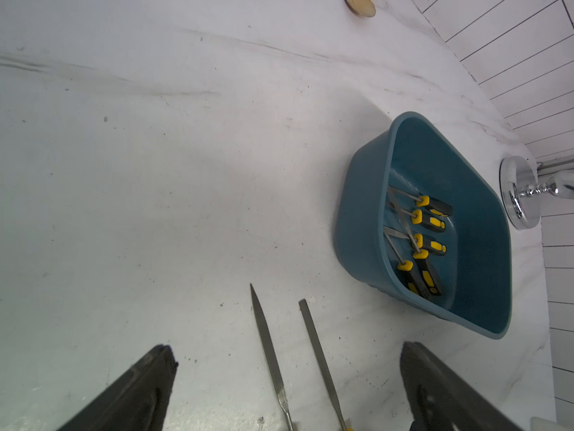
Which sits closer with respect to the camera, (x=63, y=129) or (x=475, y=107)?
(x=63, y=129)

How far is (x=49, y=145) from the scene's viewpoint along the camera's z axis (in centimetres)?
13.5

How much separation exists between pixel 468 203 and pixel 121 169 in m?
0.391

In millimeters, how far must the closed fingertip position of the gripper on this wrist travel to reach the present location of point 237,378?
107

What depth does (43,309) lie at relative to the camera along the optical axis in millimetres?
125

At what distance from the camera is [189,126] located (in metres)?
0.181

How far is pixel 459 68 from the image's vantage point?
1.597 feet

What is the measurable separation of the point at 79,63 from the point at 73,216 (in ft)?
0.299

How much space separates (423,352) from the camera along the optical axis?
0.090 metres

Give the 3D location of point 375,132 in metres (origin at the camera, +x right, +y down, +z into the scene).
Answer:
(0.110, -0.097, 0.307)

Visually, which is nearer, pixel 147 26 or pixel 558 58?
pixel 147 26

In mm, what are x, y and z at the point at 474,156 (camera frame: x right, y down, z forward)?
(349, -104, 464)

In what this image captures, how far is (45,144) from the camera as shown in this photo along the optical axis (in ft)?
0.441

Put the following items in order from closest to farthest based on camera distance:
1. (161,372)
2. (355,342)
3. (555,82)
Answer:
(161,372) → (355,342) → (555,82)

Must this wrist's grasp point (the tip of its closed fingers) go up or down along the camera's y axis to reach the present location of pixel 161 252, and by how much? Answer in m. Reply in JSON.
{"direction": "up", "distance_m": 0.028}

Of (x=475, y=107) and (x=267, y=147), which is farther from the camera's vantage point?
(x=475, y=107)

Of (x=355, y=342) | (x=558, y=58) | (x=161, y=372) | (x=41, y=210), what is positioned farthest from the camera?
(x=558, y=58)

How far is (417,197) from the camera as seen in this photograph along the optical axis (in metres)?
0.320

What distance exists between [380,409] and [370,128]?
29.2 cm

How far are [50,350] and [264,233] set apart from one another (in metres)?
0.144

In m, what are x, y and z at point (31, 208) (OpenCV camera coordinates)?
(-0.140, -0.003, 0.127)

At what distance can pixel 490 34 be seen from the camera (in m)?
0.448

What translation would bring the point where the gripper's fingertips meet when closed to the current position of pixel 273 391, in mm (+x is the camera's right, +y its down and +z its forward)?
(-8, 79, 94)

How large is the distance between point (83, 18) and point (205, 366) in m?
0.230

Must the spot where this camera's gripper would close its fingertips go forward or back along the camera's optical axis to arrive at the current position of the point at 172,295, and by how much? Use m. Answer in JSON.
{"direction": "forward", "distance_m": 0.065}

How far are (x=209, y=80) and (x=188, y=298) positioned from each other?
15.9 centimetres

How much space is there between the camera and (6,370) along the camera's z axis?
0.115 m
